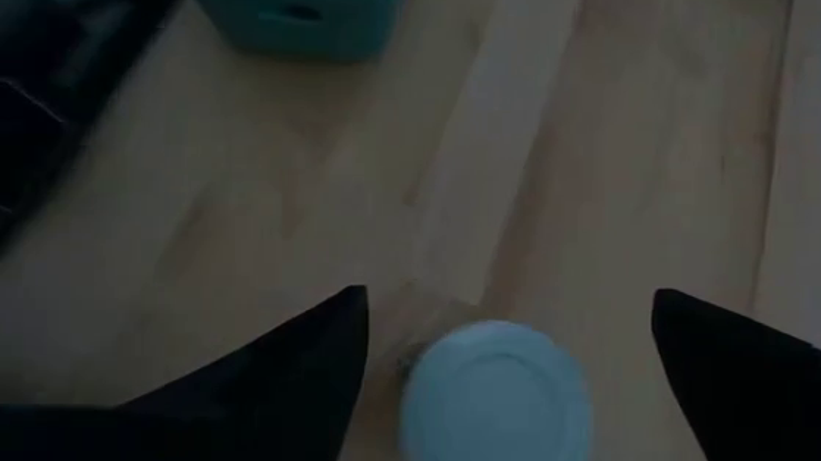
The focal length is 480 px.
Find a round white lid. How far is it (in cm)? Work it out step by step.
Pixel: (497, 426)
Endpoints: (403, 403), (589, 403)
Size in the image = 589 - 403 = 186 px
Actual size ~ 4.3 cm
Depth = focal length * actual size / size in the image = 480 * 4.3 / 186 = 11.1 cm
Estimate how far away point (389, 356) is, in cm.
20.9
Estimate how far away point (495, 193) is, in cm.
24.2
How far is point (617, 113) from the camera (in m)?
0.270
